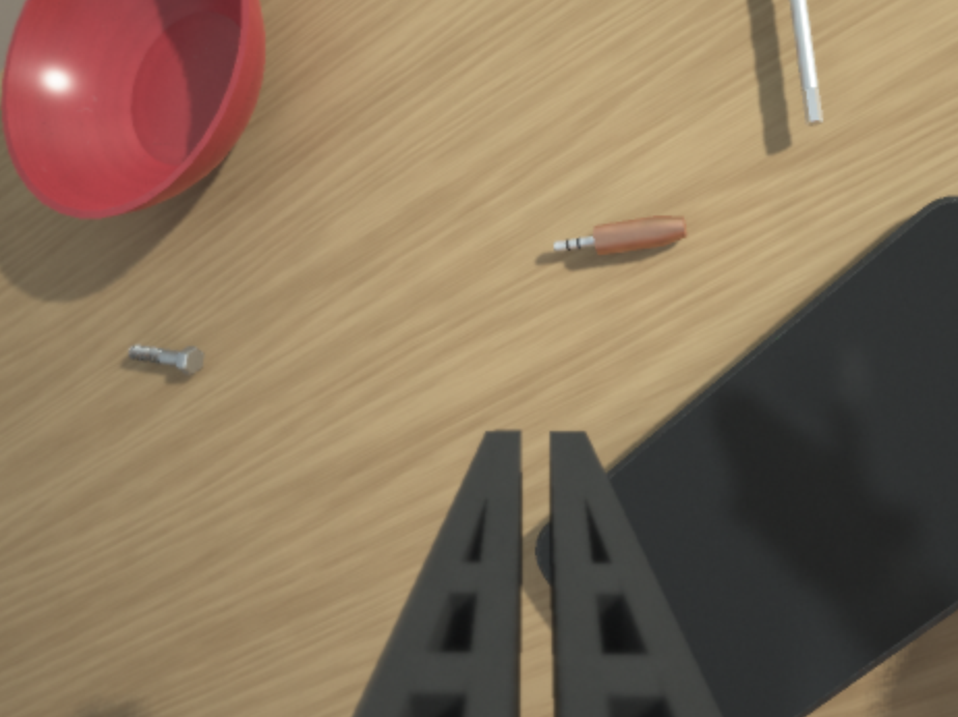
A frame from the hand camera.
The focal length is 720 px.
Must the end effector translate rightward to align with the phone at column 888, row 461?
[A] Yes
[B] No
[A] Yes

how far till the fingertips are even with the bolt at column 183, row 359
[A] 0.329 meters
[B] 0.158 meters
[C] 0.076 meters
[B] 0.158 meters

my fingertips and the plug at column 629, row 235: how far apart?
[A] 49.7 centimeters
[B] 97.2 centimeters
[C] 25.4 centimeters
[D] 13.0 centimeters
[D] 13.0 centimeters

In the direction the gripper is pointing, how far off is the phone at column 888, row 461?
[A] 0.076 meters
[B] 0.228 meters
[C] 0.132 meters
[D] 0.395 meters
[A] 0.076 meters

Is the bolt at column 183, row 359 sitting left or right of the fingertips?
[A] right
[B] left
[B] left

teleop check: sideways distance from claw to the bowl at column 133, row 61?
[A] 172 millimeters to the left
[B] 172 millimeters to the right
[A] 172 millimeters to the left

